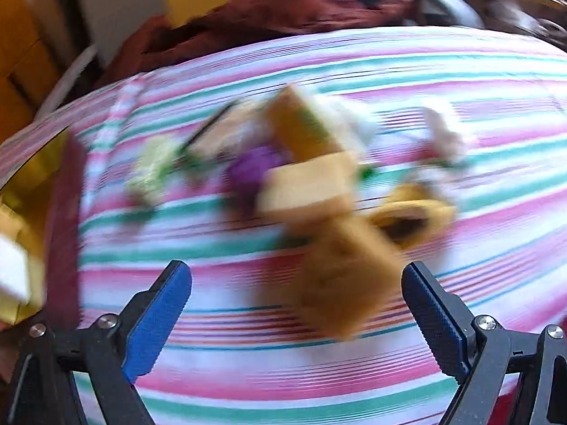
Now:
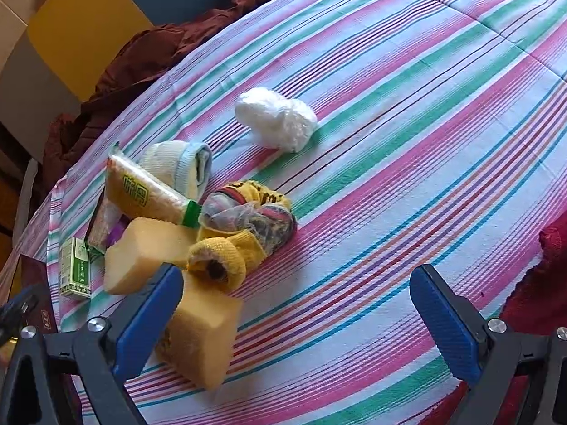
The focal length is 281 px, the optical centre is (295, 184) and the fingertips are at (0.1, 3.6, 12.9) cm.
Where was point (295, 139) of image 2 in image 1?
[454, 155]
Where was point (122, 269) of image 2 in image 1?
[307, 196]
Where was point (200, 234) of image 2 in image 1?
[402, 194]
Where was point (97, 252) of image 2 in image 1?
[191, 162]
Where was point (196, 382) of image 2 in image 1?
[328, 332]
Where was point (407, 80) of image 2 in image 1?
[529, 153]
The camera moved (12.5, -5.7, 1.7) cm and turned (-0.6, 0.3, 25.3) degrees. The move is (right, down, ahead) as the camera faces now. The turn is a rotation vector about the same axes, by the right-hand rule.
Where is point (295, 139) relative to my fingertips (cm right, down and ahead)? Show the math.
Match in image 1: (454, 155)
Lens distortion: too large to triangulate
Depth by eye ≈ 21.2 cm
Right of the camera = (x − centre x) × depth ÷ focal length = (295 − 295) × 21.2 ÷ 281 = 0.0 cm
Down from the camera = (y − centre y) × depth ÷ focal length = (139 − 184) × 21.2 ÷ 281 = -3.4 cm
From the fingertips = (right, down, depth) − fingertips = (0.0, -3.4, 21.2) − (0.1, 3.6, 12.9) = (-0.1, -7.0, 8.3) cm
Would the fingertips close on that exact spot? no
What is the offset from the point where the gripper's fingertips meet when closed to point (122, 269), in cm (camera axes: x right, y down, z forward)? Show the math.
Match in image 1: (307, 196)
Lens distortion: too large to triangulate
Depth by eye ≈ 15.2 cm
Right of the camera ≈ -11.4 cm
Down from the camera ≈ 5.6 cm
From the fingertips = (right, down, depth) − fingertips = (-11.4, 5.6, 15.2) − (0.1, 3.6, 12.9) = (-11.5, 2.0, 2.3) cm
Would the fingertips close on that exact spot? no
